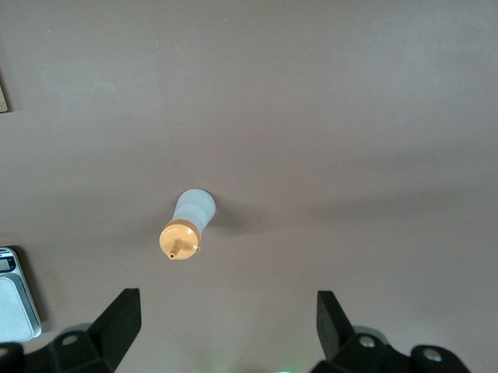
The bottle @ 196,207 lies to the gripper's left.
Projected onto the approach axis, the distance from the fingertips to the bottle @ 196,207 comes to 0.326 metres.
